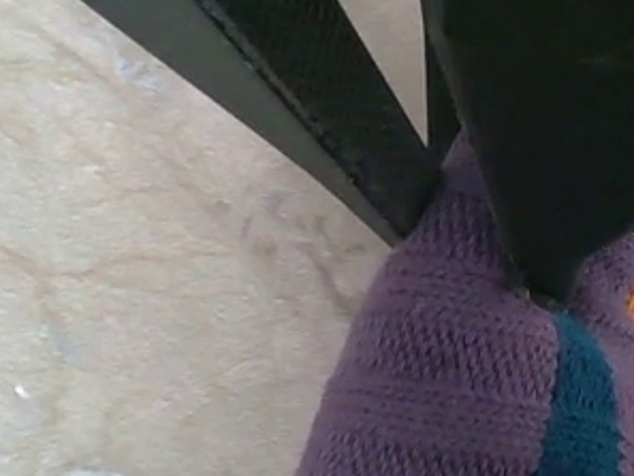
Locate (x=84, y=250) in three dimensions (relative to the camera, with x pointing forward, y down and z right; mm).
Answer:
(128, 2, -34)

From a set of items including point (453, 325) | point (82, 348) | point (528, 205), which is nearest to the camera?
point (528, 205)

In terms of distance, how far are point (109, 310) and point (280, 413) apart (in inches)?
1.13

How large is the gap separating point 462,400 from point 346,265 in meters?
0.051

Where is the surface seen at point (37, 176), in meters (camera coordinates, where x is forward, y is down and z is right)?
(0.132, -0.009, -0.041)

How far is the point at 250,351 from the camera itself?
12.5cm

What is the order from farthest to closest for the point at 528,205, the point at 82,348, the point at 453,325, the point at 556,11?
the point at 82,348 > the point at 453,325 > the point at 528,205 > the point at 556,11

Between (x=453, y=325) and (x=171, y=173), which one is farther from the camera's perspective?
(x=171, y=173)

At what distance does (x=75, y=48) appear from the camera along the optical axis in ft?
0.461

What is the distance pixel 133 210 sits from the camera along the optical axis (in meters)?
0.131

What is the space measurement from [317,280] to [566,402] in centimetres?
5.5

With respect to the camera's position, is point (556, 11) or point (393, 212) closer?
point (556, 11)

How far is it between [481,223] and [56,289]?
0.216 feet

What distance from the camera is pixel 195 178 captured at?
13.5 cm

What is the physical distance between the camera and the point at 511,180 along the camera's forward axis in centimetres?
6.0

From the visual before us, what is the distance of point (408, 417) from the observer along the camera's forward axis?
83mm

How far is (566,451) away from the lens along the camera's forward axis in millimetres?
82

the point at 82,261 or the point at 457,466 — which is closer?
the point at 457,466

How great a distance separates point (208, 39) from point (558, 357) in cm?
4.9

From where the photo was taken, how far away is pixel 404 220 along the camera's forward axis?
0.091 m

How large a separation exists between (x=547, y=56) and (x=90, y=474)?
96 millimetres

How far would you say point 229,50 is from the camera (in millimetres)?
60

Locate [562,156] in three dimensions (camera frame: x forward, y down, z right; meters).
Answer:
(0.052, -0.005, 0.016)
